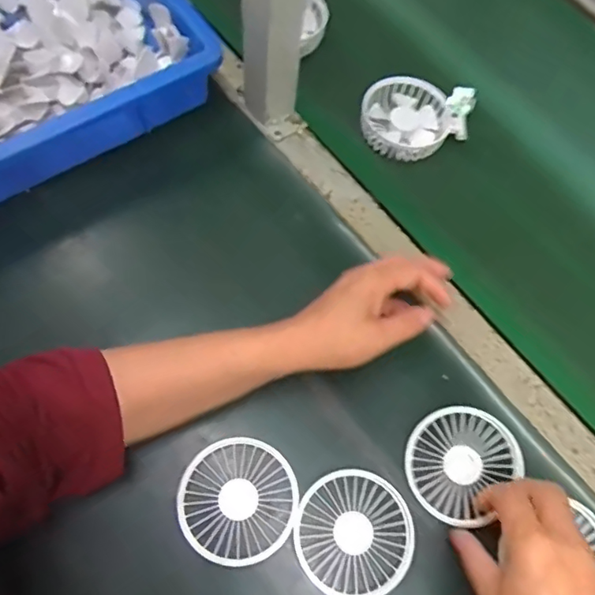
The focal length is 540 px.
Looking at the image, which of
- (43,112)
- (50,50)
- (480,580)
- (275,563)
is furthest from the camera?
(50,50)

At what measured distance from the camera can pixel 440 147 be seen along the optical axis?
54.3 cm

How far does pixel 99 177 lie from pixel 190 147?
0.091 meters

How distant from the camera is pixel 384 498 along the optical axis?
41.8cm

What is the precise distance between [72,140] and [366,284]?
0.917 ft

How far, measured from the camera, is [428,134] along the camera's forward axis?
54.7 cm

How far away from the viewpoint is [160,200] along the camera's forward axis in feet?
1.763

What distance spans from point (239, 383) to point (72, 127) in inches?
10.06

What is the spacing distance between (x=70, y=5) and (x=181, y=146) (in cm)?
16.9

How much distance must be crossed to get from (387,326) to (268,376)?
9.8 centimetres

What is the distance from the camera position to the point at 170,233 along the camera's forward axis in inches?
22.47

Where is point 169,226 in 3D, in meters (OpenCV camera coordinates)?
(-0.134, -0.074, 0.564)

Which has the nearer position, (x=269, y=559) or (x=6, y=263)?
(x=269, y=559)

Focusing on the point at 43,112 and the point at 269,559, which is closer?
the point at 269,559

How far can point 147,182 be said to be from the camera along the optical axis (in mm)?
524

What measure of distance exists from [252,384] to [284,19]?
0.967 ft

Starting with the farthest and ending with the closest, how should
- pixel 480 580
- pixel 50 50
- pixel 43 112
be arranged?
pixel 50 50 > pixel 43 112 > pixel 480 580

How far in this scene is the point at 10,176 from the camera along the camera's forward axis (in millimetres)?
457

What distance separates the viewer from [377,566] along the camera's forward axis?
1.315 ft

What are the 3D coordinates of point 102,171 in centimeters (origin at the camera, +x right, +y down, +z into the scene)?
(-18.5, -12.0, 51.2)

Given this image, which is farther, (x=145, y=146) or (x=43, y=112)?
(x=145, y=146)

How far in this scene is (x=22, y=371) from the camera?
360mm

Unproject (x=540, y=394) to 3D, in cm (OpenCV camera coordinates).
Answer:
(20.9, 8.3, 46.3)
